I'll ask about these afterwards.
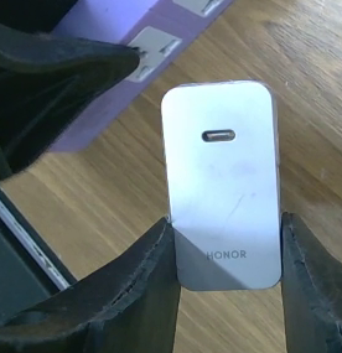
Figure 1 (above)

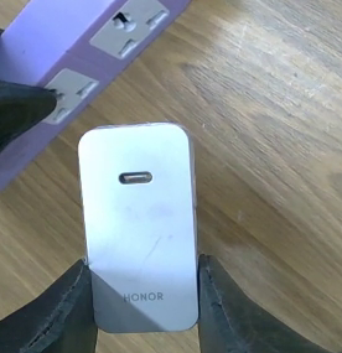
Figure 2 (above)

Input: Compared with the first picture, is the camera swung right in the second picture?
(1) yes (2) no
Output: (1)
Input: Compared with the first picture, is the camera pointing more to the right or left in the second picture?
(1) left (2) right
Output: (2)
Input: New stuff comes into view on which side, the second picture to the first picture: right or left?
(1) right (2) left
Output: (2)
